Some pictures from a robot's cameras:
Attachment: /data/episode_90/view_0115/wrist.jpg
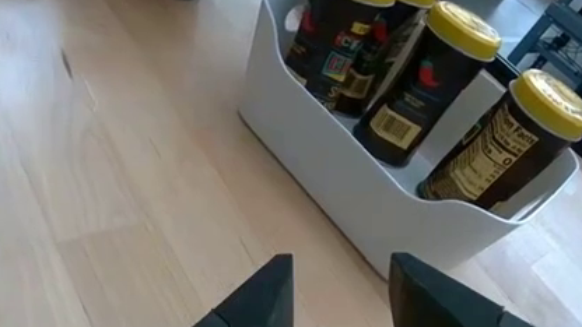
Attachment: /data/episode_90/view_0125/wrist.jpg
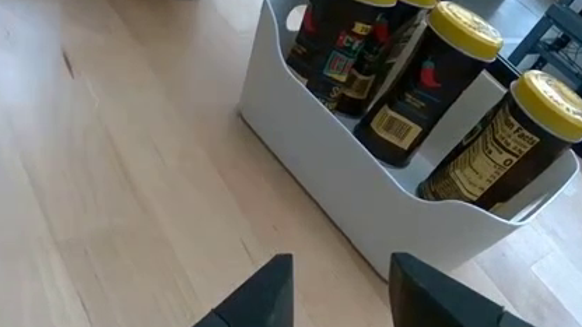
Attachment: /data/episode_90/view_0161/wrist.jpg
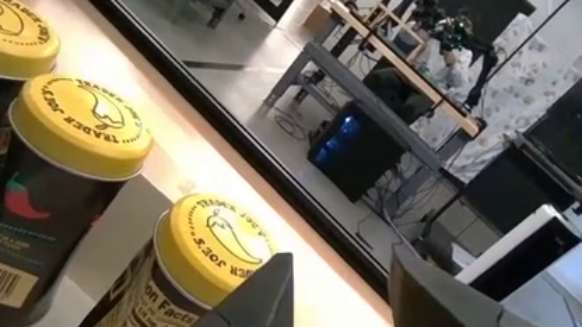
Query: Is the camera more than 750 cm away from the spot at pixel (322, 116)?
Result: Nope.
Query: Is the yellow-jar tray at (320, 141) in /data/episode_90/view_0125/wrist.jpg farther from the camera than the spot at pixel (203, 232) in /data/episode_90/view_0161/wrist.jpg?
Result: Yep.
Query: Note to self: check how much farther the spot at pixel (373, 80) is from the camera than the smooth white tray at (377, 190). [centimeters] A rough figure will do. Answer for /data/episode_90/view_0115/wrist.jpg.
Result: About 9 cm.
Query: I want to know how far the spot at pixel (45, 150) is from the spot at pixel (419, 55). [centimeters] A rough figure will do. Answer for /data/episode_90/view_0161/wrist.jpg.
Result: About 314 cm.
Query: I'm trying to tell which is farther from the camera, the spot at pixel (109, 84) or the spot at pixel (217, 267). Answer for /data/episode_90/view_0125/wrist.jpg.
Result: The spot at pixel (109, 84).
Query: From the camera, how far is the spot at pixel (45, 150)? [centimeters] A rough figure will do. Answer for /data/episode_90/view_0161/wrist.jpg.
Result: About 16 cm.
